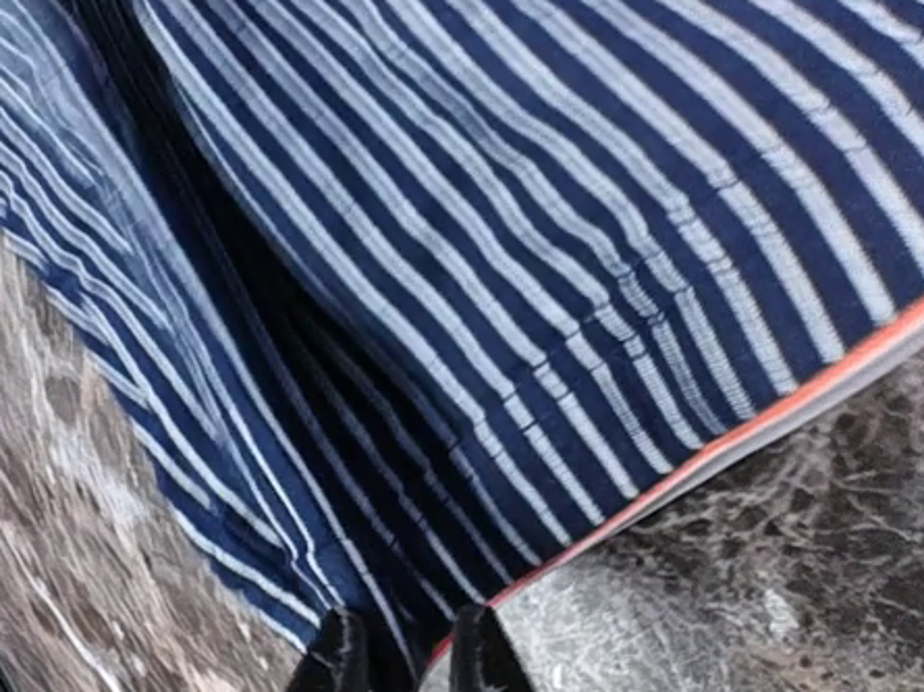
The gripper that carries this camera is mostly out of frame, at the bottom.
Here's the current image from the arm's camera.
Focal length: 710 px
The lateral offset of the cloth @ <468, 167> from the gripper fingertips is 0.9 cm right.
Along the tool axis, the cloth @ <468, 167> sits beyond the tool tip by 4.2 cm.
